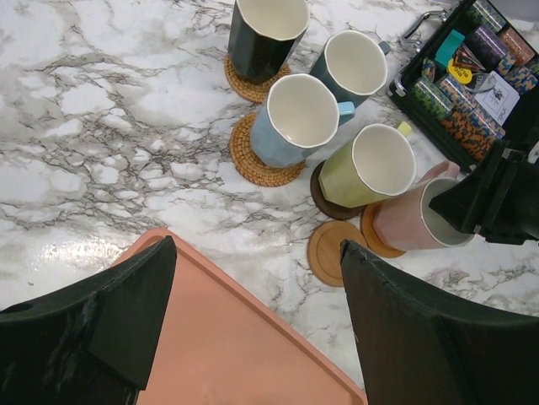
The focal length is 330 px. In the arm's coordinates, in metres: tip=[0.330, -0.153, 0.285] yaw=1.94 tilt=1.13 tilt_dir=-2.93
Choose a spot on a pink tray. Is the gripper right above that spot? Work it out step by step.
Pink tray: at (227, 352)
Where the gripper would land: (201, 271)
Error right in the picture ≈ 0.035 m
Error up in the picture ≈ -0.091 m
Picture right, in the arm's axes = (cos(yaw), sin(yaw)) = (cos(1.94), sin(1.94)) = (-0.361, 0.933)
Picture up, in the arm's axes = (-sin(yaw), cos(yaw)) = (-0.933, -0.361)
Move = error right · picture right + error up · picture up = 0.035 · (-0.361, 0.933) + (-0.091) · (-0.933, -0.361) = (0.072, 0.066) m
Target = tip + move = (0.330, -0.153) + (0.072, 0.066) = (0.402, -0.087) m
Length of the move = √(0.072² + 0.066²) = 0.098 m
Lined up (within 0.02 m)? 0.098 ≥ 0.02, so no
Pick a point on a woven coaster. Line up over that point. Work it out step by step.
Woven coaster: at (251, 168)
Where the gripper would land: (201, 271)
Error right in the picture ≈ 0.061 m
Error up in the picture ≈ 0.134 m
Picture right, in the arm's axes = (cos(yaw), sin(yaw)) = (cos(1.94), sin(1.94)) = (-0.361, 0.933)
Picture up, in the arm's axes = (-sin(yaw), cos(yaw)) = (-0.933, -0.361)
Move = error right · picture right + error up · picture up = 0.061 · (-0.361, 0.933) + 0.134 · (-0.933, -0.361) = (-0.147, 0.009) m
Target = tip + move = (0.330, -0.153) + (-0.147, 0.009) = (0.183, -0.144) m
Length of the move = √((-0.147)² + 0.009²) = 0.147 m
Lined up to begin with (within 0.02 m)? 0.147 ≥ 0.02, so no
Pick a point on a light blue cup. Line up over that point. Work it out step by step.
Light blue cup: at (300, 116)
Where the gripper would land: (201, 271)
Error right in the picture ≈ 0.096 m
Error up in the picture ≈ 0.171 m
Picture right, in the arm's axes = (cos(yaw), sin(yaw)) = (cos(1.94), sin(1.94)) = (-0.361, 0.933)
Picture up, in the arm's axes = (-sin(yaw), cos(yaw)) = (-0.933, -0.361)
Move = error right · picture right + error up · picture up = 0.096 · (-0.361, 0.933) + 0.171 · (-0.933, -0.361) = (-0.194, 0.028) m
Target = tip + move = (0.330, -0.153) + (-0.194, 0.028) = (0.136, -0.125) m
Length of the move = √((-0.194)² + 0.028²) = 0.196 m
Lined up to begin with (within 0.02 m)? 0.196 ≥ 0.02, so no
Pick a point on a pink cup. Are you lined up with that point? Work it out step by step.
Pink cup: at (407, 225)
Where the gripper would land: (201, 271)
Error right in the picture ≈ 0.229 m
Error up in the picture ≈ 0.051 m
Picture right, in the arm's axes = (cos(yaw), sin(yaw)) = (cos(1.94), sin(1.94)) = (-0.361, 0.933)
Picture up, in the arm's axes = (-sin(yaw), cos(yaw)) = (-0.933, -0.361)
Move = error right · picture right + error up · picture up = 0.229 · (-0.361, 0.933) + 0.051 · (-0.933, -0.361) = (-0.130, 0.195) m
Target = tip + move = (0.330, -0.153) + (-0.130, 0.195) = (0.200, 0.042) m
Length of the move = √((-0.130)² + 0.195²) = 0.234 m
Lined up (within 0.02 m)? 0.234 ≥ 0.02, so no
